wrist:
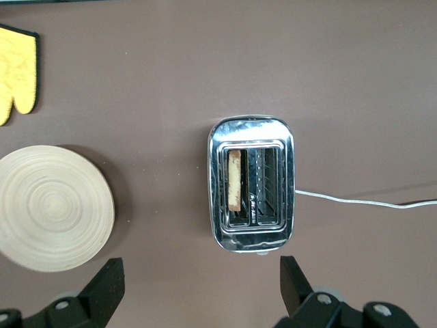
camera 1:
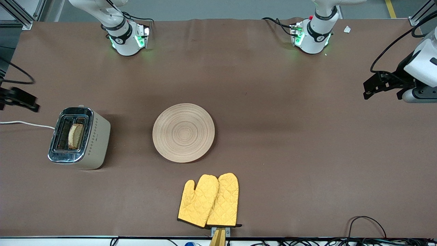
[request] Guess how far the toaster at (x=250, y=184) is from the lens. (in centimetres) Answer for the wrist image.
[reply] 47.7 cm
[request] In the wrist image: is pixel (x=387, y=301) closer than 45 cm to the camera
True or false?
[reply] false
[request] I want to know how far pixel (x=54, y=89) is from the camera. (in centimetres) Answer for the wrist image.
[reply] 61.4 cm
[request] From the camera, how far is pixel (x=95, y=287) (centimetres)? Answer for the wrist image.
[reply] 11.7 cm
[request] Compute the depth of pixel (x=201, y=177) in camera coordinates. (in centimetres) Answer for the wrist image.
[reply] 65.0 cm
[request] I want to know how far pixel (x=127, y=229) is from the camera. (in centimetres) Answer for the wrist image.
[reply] 66.6 cm
